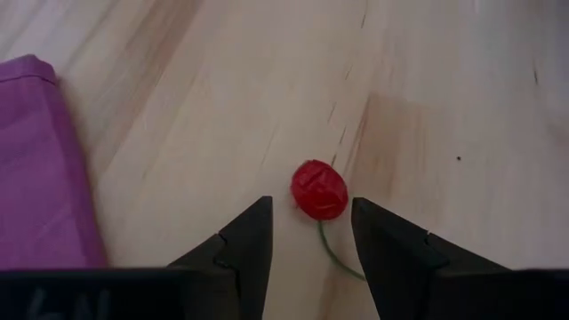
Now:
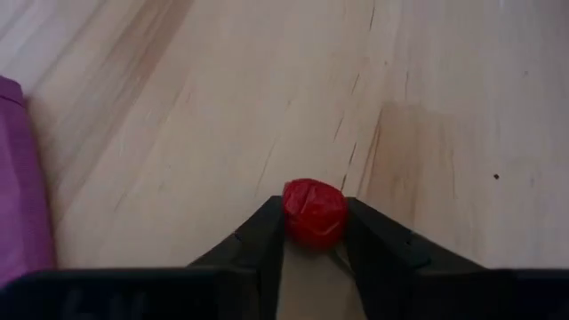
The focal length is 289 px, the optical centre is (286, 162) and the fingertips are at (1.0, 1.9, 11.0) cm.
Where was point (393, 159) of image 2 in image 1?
[376, 142]
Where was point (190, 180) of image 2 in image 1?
[203, 161]
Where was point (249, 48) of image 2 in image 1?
[254, 43]
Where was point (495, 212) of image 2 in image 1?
[455, 187]
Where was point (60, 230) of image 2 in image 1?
[97, 195]
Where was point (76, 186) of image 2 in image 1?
[107, 159]
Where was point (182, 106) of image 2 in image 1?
[196, 94]
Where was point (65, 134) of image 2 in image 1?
[94, 113]
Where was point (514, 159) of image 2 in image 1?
[474, 144]
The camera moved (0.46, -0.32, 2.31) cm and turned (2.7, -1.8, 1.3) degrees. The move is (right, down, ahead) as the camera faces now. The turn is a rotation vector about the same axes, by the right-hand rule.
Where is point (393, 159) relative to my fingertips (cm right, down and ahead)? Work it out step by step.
In image 1: (376, 142)
Lens distortion: small
Corrected for the turn = (376, 142) rotated by (-2.7, 1.8, -1.3) degrees = (386, 153)
Parallax in x = 386 - 393 = -7 px, too small to triangulate
Depth by eye ~ 12.0 cm
Right of the camera = (x - centre x) * depth / focal length = (393 - 286) * 12.0 / 289 = 4.4 cm
Down from the camera = (y - centre y) * depth / focal length = (159 - 162) * 12.0 / 289 = -0.1 cm
From the fingertips = (right, down, depth) - fingertips = (4.4, -0.1, 12.0) - (1.0, 1.9, 11.0) = (3.4, -2.0, 1.0) cm
Between the fingers? no
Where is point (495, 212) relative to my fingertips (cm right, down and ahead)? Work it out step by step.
In image 1: (455, 187)
Lens distortion: small
Corrected for the turn = (455, 187) rotated by (-2.7, 1.8, -1.3) degrees = (469, 197)
Parallax in x = 469 - 495 = -26 px
Pixels from centre = 469 - 286 = 183 px
Depth = (focal length * move right - pixels from centre * move ahead) / parallax = (289 * 0.46 - 183 * 2.31) / (-26) = (132.94 - 422.73) / (-26) = -289.79 / (-26) = 11.1 cm
Right of the camera = (x - centre x) * depth / focal length = (495 - 286) * 11.1 / 289 = 8.0 cm
Down from the camera = (y - centre y) * depth / focal length = (212 - 162) * 11.1 / 289 = 1.9 cm
From the fingertips = (right, down, depth) - fingertips = (8.0, 1.9, 11.1) - (1.0, 1.9, 11.0) = (7.0, 0.0, 0.1) cm
Between the fingers? no
